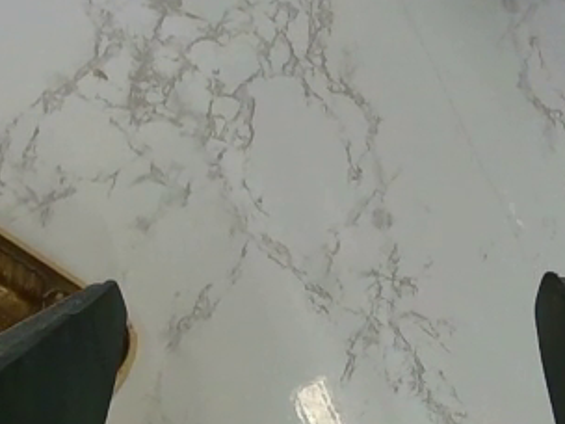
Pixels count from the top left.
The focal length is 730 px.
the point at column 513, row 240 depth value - 17.1 inches.
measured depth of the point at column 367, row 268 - 16.0 inches.
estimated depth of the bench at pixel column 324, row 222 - 16.1 inches.
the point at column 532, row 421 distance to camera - 15.8 inches.
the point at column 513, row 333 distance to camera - 16.3 inches.
